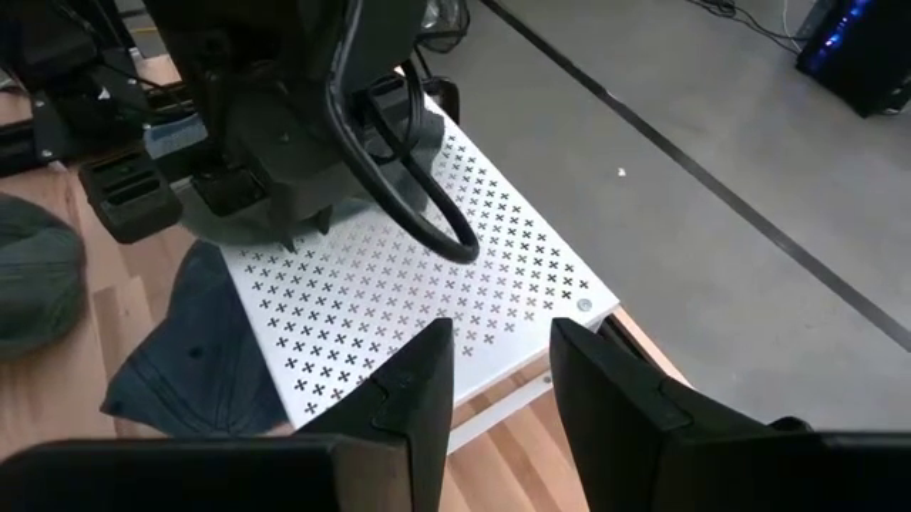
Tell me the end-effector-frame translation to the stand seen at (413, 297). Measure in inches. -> left 1.8, down 3.1, forward 7.2
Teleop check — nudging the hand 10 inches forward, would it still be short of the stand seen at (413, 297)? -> no
